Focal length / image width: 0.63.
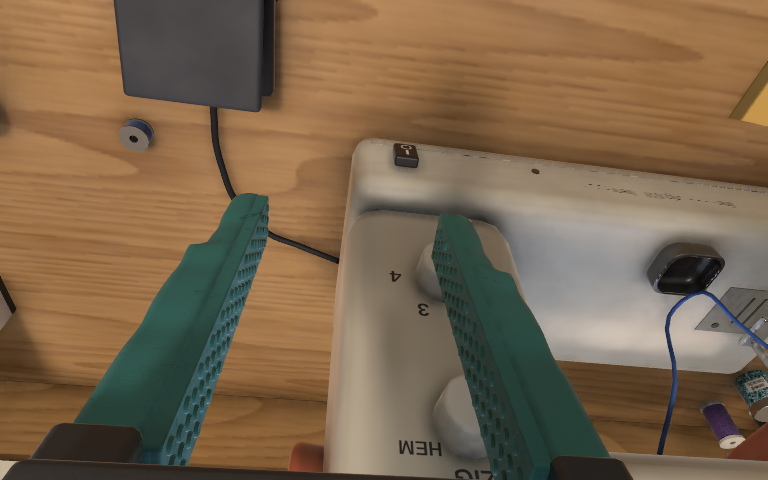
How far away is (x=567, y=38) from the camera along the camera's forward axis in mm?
321

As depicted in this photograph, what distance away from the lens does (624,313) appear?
1.289ft

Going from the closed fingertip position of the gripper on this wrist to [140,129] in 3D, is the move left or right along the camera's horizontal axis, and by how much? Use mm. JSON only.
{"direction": "left", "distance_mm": 160}

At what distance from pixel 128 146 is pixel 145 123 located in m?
0.02

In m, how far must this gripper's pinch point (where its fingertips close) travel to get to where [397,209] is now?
0.16

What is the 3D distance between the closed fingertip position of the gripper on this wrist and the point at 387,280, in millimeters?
104

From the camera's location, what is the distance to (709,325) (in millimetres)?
403

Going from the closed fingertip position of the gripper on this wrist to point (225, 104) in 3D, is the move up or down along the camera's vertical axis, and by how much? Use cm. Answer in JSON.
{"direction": "up", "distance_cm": 7.7}

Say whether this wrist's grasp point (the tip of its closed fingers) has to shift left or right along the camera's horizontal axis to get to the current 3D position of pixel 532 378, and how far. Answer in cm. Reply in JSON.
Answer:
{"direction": "right", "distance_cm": 3.9}

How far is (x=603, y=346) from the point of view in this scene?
42.0 cm

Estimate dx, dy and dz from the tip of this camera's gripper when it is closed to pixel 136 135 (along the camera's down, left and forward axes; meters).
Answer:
(-0.069, 0.164, 0.180)

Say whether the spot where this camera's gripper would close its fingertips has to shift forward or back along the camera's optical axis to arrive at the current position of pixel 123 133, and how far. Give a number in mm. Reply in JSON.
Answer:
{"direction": "forward", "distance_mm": 179}

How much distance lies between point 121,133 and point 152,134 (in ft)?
0.07

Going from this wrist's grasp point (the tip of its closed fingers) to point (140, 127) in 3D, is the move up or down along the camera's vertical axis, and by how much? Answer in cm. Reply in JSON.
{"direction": "up", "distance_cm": 7.5}

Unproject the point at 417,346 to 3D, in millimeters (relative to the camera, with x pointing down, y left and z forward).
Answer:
(51, -16, 237)

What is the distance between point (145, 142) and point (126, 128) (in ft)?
0.05

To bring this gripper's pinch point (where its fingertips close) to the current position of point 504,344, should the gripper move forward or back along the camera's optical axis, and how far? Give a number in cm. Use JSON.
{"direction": "back", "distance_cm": 6.3}

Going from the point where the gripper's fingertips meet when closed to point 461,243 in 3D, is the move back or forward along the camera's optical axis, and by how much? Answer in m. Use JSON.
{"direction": "back", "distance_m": 0.020}

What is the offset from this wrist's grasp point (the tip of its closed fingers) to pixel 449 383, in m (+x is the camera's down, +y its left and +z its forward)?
(0.063, -0.037, 0.035)

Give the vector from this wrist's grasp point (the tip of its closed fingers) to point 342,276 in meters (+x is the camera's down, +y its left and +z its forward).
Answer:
(0.027, 0.015, 0.138)
